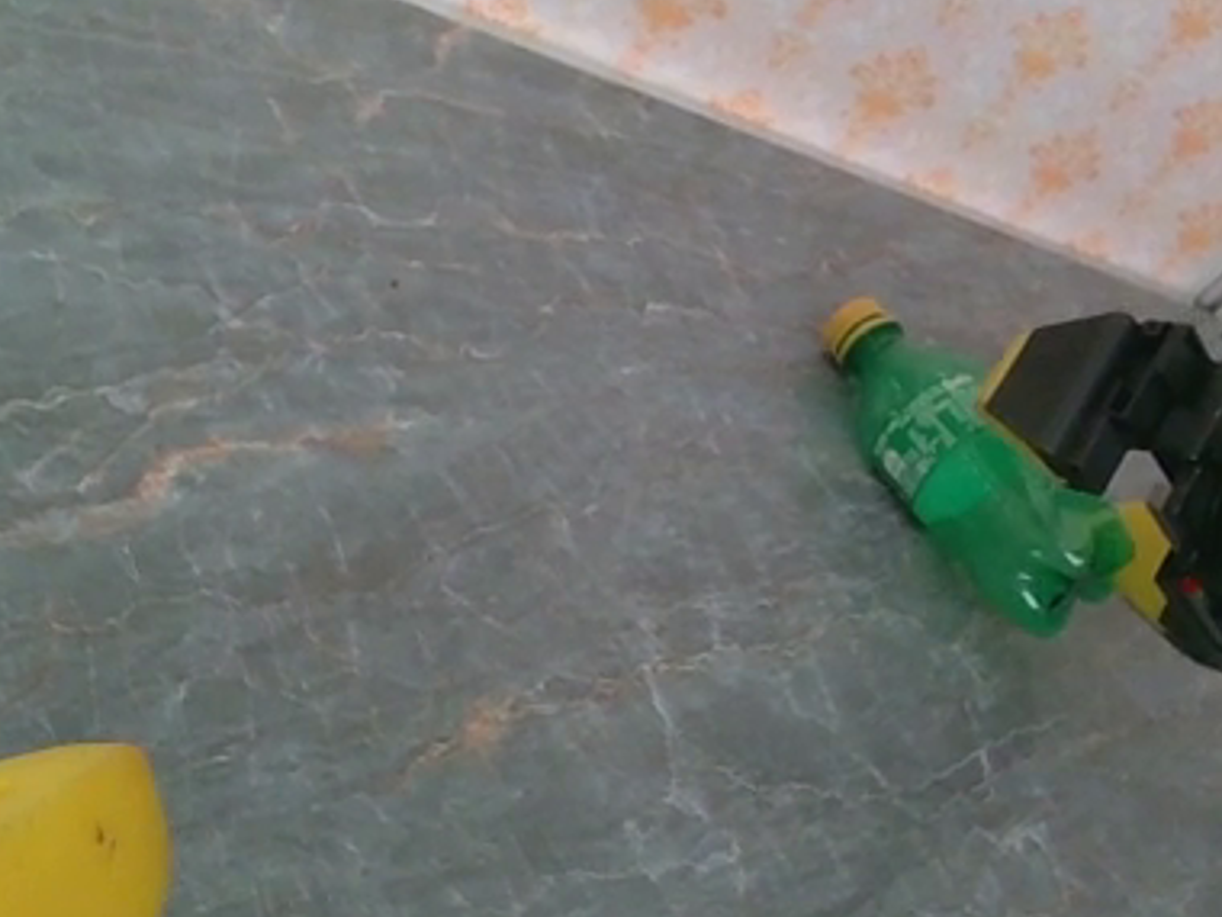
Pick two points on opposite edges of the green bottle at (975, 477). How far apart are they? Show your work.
True size ≈ 16.2 cm
Edge pixels: (829, 320), (1090, 600)
Apparent size = √((1090 − 829)² + (600 − 320)²) = 383 px
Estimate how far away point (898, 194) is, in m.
0.713
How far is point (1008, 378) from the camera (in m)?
0.448
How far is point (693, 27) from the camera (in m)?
0.658
